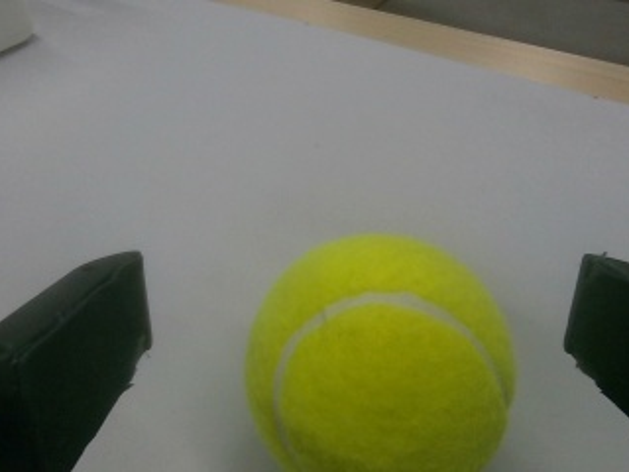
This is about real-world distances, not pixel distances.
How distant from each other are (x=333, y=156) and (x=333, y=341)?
0.487 ft

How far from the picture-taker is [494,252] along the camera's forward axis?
0.18 m

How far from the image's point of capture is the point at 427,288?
9.1 cm

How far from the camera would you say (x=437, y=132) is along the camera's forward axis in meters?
0.23

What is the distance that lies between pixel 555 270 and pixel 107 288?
168 mm

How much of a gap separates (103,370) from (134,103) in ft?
0.73

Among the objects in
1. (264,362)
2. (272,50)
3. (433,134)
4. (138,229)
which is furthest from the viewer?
(272,50)

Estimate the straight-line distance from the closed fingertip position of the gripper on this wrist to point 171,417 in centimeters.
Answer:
8.1

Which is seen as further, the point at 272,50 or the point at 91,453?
the point at 272,50

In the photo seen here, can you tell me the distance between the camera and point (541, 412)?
13.8 centimetres

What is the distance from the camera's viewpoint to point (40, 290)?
171 mm

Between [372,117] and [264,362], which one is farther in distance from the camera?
[372,117]

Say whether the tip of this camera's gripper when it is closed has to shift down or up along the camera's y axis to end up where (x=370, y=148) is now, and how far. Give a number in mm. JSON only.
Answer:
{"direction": "up", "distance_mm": 53}

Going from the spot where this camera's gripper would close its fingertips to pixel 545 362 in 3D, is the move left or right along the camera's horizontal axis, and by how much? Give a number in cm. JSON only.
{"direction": "right", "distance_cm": 7.2}

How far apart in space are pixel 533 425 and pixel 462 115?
0.17 m

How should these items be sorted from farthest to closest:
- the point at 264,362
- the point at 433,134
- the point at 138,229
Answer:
the point at 433,134
the point at 138,229
the point at 264,362

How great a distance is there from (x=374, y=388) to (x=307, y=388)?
0.01 meters

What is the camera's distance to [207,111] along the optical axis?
249 mm

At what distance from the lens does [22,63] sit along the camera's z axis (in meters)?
0.29

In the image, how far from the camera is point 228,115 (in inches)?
9.68

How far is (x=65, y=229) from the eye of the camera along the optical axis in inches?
7.54

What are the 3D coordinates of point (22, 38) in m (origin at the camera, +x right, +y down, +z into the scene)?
(-0.204, -0.138, 0.297)

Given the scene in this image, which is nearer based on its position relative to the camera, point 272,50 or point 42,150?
point 42,150

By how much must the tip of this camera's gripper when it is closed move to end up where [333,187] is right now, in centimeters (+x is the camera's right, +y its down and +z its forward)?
(0.0, -3.0, 9.4)

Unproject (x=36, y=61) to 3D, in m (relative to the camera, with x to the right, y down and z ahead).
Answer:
(-0.189, -0.119, 0.290)

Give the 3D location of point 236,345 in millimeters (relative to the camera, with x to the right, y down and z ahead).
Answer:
(-28, 39, 154)

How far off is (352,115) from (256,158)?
2.52 inches
